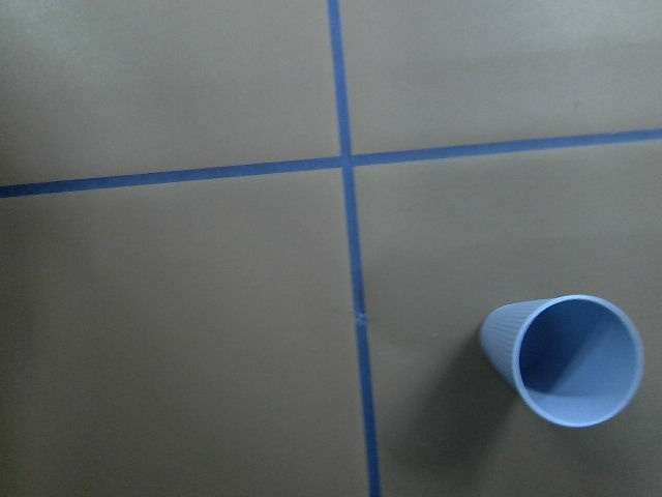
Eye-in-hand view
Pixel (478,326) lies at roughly 42.3 cm from the camera.
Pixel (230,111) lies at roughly 43.1 cm from the camera.
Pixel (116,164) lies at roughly 42.4 cm from the camera.
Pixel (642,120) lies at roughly 44.3 cm from the camera.
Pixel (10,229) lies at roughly 41.6 cm from the camera.
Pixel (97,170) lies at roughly 42.3 cm from the camera.
